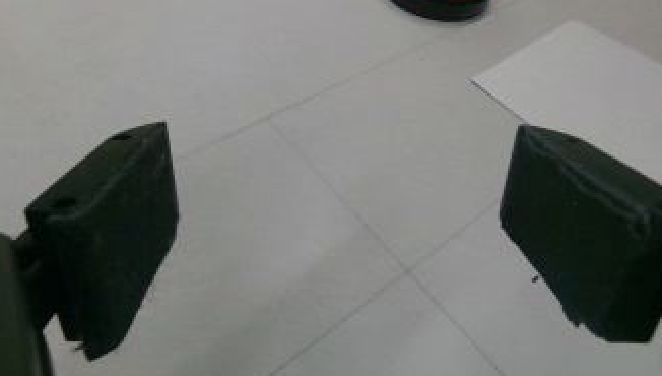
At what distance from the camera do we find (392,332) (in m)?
0.15

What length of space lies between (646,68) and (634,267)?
0.24 metres

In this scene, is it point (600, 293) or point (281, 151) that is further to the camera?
point (281, 151)

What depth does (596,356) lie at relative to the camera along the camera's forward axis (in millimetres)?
155

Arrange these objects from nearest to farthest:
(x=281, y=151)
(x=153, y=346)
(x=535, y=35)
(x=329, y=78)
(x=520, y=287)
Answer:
(x=153, y=346), (x=520, y=287), (x=281, y=151), (x=329, y=78), (x=535, y=35)

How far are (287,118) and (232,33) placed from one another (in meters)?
0.07

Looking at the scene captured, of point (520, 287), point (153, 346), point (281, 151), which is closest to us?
point (153, 346)

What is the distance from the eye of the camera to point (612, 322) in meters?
0.07

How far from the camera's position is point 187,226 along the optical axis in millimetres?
163

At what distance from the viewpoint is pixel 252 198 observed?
174 millimetres

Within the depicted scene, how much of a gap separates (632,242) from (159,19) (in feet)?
0.77

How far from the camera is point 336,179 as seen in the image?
0.606ft

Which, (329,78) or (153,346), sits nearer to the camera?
(153,346)

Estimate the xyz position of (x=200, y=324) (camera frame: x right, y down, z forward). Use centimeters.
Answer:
(-4.3, 4.5, 14.3)

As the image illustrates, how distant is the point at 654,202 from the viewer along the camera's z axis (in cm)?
7.1

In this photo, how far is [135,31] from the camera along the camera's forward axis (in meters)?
0.22

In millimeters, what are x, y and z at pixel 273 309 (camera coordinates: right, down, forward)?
(-20, 41, 149)

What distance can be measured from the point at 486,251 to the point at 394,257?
3.7 cm

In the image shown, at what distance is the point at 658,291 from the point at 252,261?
0.12 m

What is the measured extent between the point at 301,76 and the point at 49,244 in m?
0.17

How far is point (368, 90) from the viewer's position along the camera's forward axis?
22.0cm

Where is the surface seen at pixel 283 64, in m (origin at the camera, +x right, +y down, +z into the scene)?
(-0.025, -0.063, 0.223)

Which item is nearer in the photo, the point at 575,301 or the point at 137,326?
the point at 575,301
